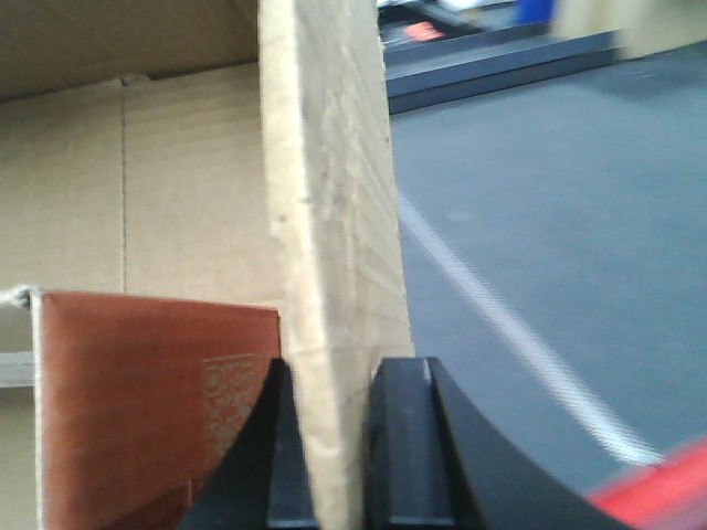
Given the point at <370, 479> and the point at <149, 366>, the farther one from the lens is the point at <149, 366>.
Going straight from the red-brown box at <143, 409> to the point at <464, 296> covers 61.3 centimeters.
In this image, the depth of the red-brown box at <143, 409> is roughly 13.5 centimeters.
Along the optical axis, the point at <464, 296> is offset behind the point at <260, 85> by 39.1 centimeters.
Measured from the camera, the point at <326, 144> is 9.8 centimeters away.
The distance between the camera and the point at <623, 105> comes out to 109.5 centimeters.
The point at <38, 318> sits 10.6 centimeters from the camera.
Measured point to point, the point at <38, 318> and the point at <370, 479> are 7.1 centimeters apart.
